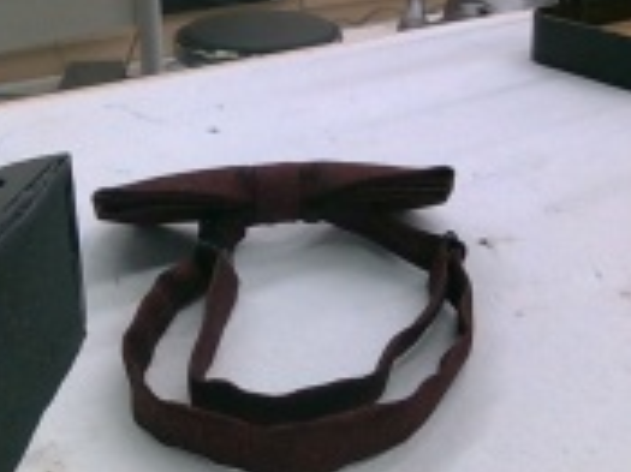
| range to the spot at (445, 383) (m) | 0.201 |
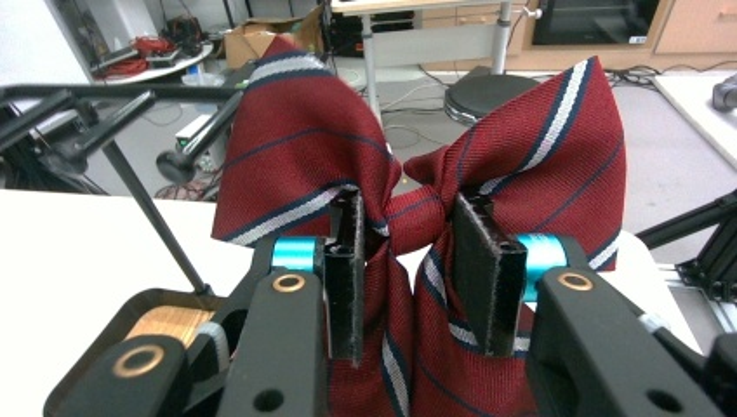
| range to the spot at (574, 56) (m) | 2.164 |
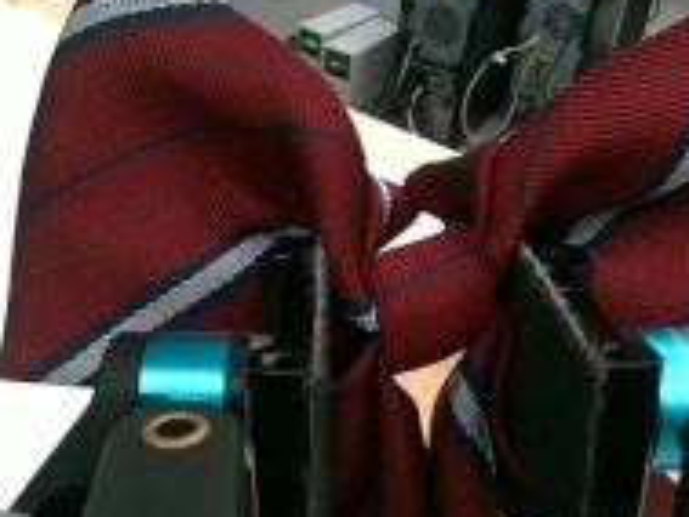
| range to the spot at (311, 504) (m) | 0.075 |
